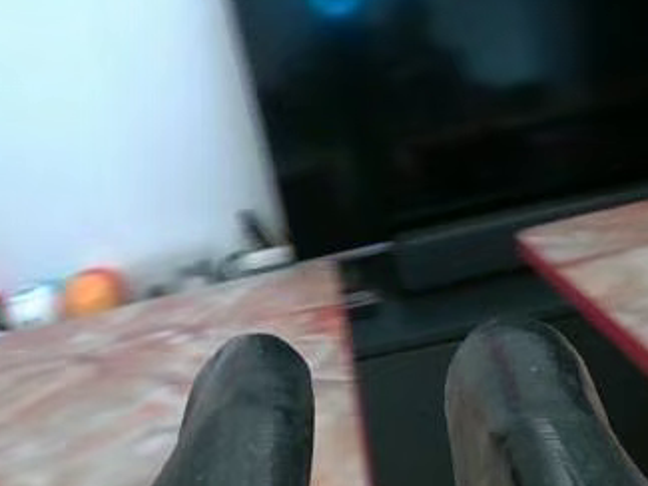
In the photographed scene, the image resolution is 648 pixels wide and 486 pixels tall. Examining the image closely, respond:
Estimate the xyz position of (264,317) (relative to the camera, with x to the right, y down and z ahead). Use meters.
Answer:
(-0.053, 0.067, 0.717)

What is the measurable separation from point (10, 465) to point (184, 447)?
49.9cm

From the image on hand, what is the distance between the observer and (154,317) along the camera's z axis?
0.798 metres

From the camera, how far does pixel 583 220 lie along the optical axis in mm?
842

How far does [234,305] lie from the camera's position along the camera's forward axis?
774mm

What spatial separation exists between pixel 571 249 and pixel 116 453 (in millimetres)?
458

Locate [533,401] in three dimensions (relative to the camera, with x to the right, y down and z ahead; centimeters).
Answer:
(2.1, 1.6, 7.7)

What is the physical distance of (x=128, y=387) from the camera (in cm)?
62.1

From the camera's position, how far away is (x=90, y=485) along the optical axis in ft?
1.524

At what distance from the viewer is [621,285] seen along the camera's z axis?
0.617m

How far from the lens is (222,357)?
3.87 inches

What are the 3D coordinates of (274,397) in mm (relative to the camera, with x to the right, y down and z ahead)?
(-5, 16, 83)

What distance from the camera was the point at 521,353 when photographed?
89 mm

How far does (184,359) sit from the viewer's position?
0.654 metres
